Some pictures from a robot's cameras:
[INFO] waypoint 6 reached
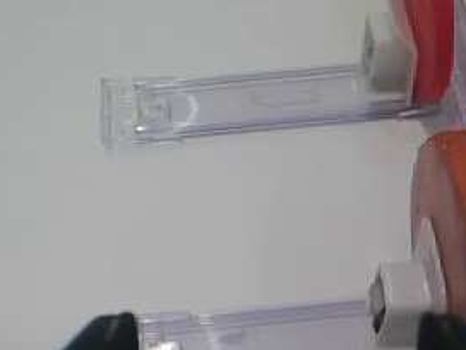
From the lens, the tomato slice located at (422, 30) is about 13.9 inches away.
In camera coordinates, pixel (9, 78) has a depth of 16.6 inches.
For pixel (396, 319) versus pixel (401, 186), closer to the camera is pixel (396, 319).
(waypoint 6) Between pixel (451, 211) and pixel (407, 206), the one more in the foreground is pixel (451, 211).
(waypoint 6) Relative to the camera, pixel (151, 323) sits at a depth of 13.5 inches.
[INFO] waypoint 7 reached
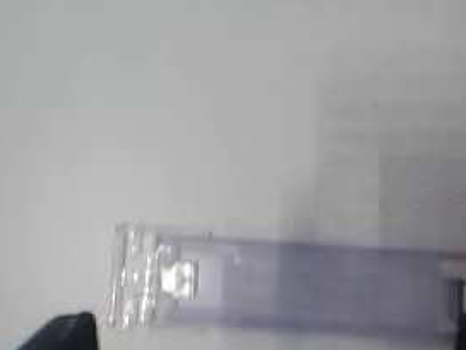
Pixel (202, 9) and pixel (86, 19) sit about 1.8 inches from each other.
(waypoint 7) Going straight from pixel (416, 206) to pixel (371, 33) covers 2.8 inches.
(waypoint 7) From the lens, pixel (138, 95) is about 13.3 inches away.
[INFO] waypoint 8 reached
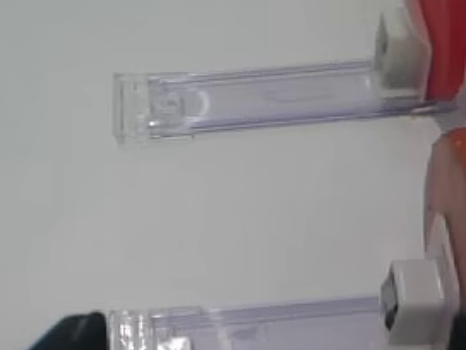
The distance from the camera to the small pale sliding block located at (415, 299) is 11.5 inches.
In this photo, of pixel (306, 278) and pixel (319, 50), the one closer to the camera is pixel (306, 278).
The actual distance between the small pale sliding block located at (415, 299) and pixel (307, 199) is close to 3.5 inches.
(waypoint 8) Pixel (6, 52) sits 17.0 inches from the camera.
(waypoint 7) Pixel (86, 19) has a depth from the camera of 13.3 inches.
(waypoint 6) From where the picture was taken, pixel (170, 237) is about 14.4 inches away.
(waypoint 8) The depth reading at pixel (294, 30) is 16.8 inches.
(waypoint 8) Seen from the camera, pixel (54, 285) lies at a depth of 13.9 inches.
